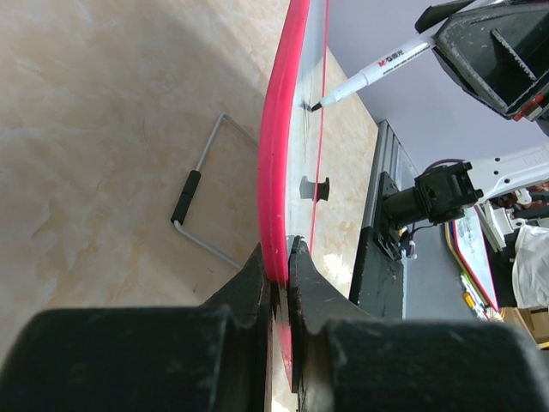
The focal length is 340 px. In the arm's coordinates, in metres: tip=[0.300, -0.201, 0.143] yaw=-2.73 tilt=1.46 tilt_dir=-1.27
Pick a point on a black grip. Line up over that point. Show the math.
Black grip: at (190, 189)
Spot straight below the gripper: (145, 302)
Gap right in the picture ~ 0.014 m
Gap up in the picture ~ 0.097 m
Picture right, in the arm's axes = (cos(yaw), sin(yaw)) = (cos(-2.73), sin(-2.73)) = (-0.916, -0.400)
Picture up, in the arm's axes = (-sin(yaw), cos(yaw)) = (0.400, -0.916)
Move = gap right * picture right + gap up * picture up = 0.014 * (-0.916, -0.400) + 0.097 * (0.400, -0.916) = (0.026, -0.094) m
Goal = tip + move = (0.300, -0.201) + (0.026, -0.094) = (0.326, -0.295) m
Length of the move = sqrt(0.026**2 + (-0.094)**2) = 0.098 m
Already lined up (within 0.02 m)? 0.098 >= 0.02, so no
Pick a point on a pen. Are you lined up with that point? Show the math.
Pen: at (414, 47)
Spot straight below the gripper: (145, 302)
Gap right in the picture ~ 0.037 m
Gap up in the picture ~ 0.115 m
Picture right, in the arm's axes = (cos(yaw), sin(yaw)) = (cos(-2.73), sin(-2.73)) = (-0.916, -0.400)
Picture up, in the arm's axes = (-sin(yaw), cos(yaw)) = (0.400, -0.916)
Move = gap right * picture right + gap up * picture up = 0.037 * (-0.916, -0.400) + 0.115 * (0.400, -0.916) = (0.012, -0.120) m
Goal = tip + move = (0.300, -0.201) + (0.012, -0.120) = (0.312, -0.321) m
Length of the move = sqrt(0.012**2 + (-0.120)**2) = 0.121 m
Lined up (within 0.02 m)? 0.121 >= 0.02, so no
